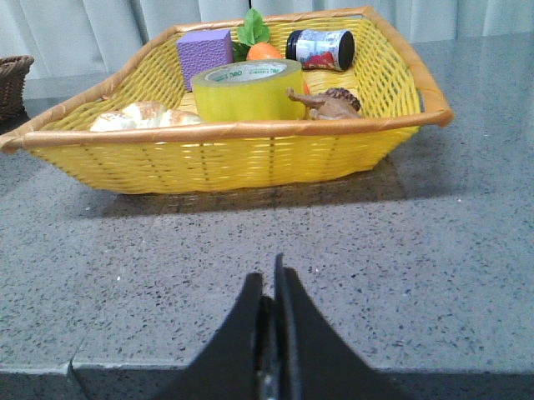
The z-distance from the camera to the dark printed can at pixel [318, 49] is 52.0 cm.
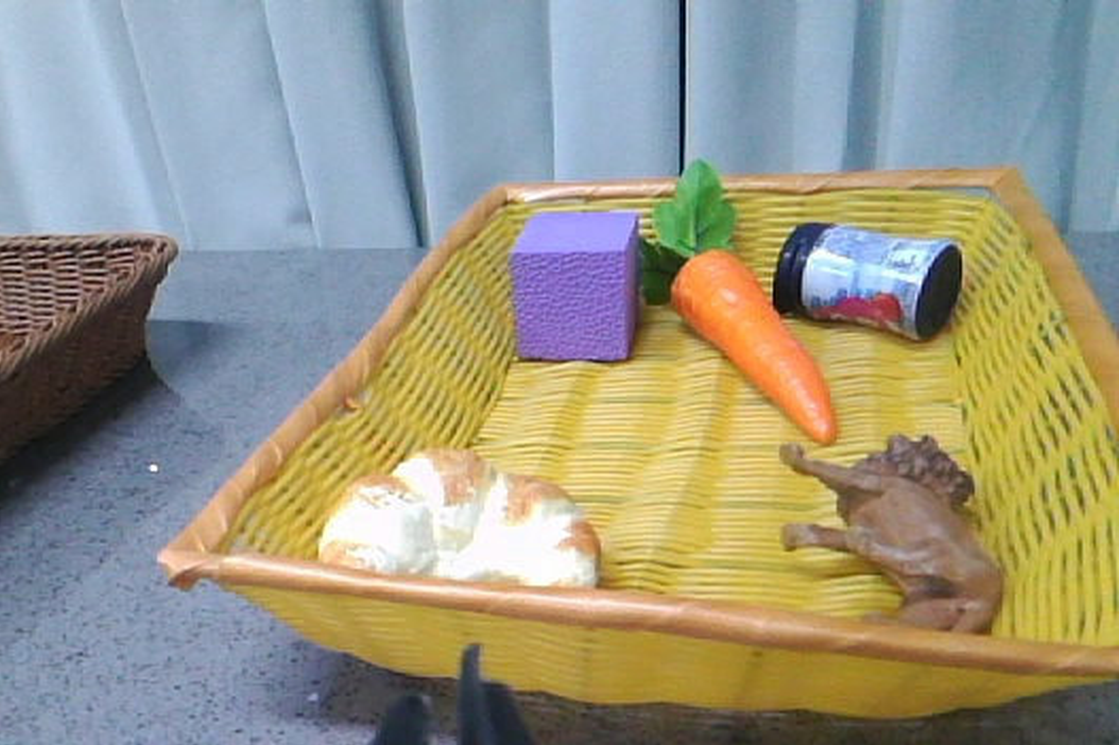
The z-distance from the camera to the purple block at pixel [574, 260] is 51.8 cm.
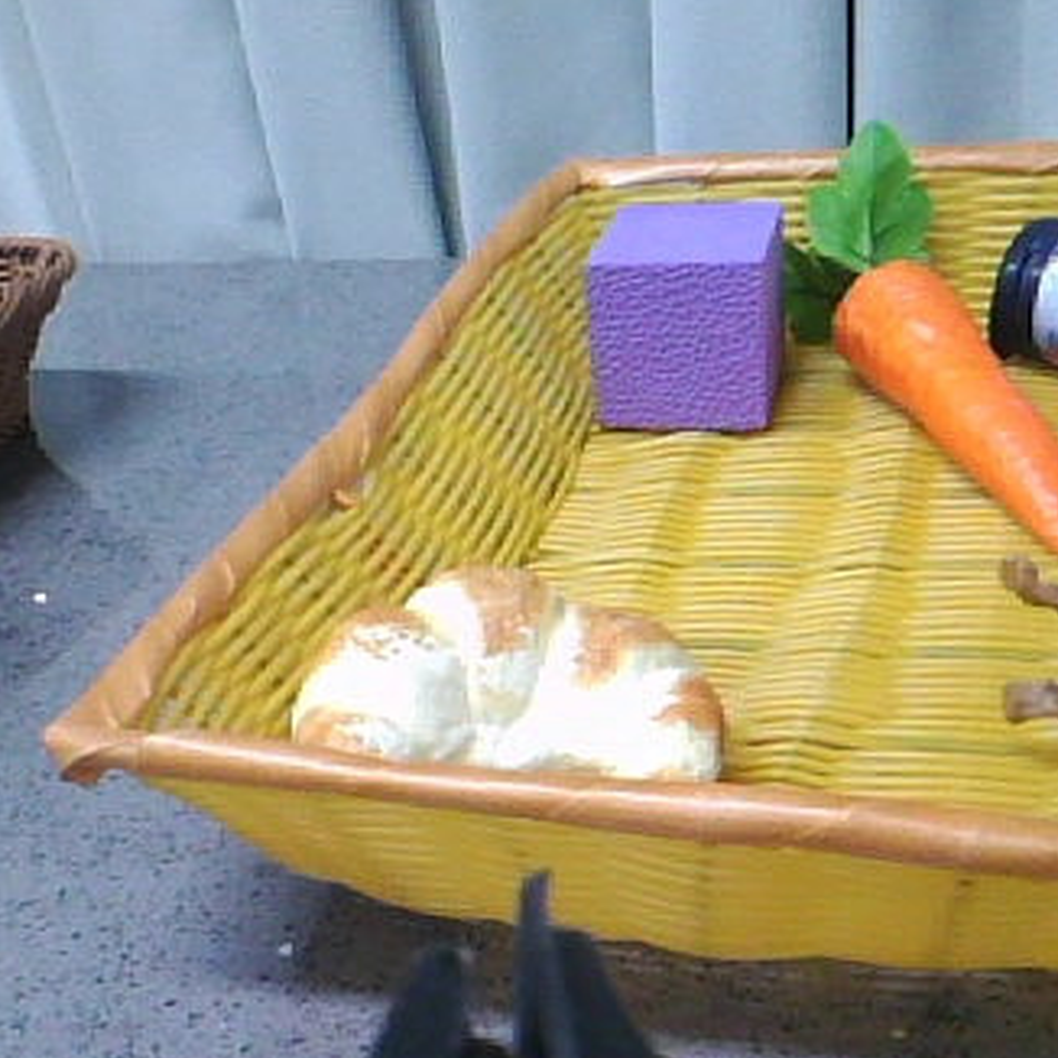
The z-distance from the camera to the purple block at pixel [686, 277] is 51.6 cm.
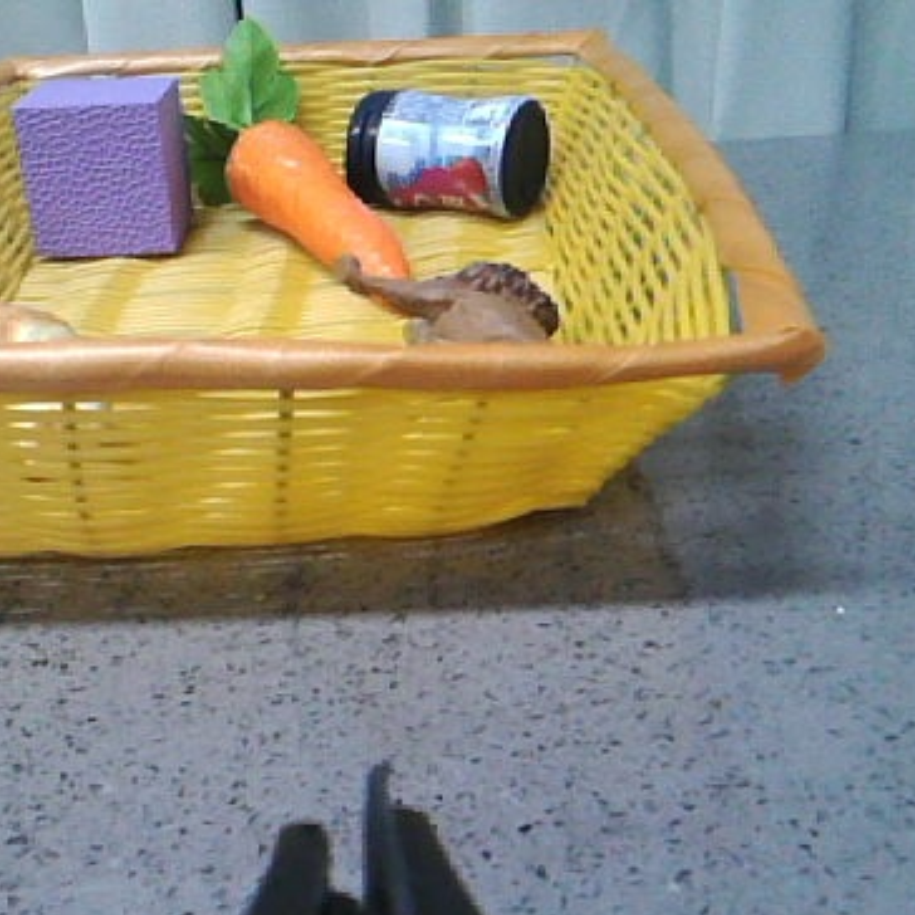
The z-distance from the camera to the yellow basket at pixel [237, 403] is 25.9 cm.
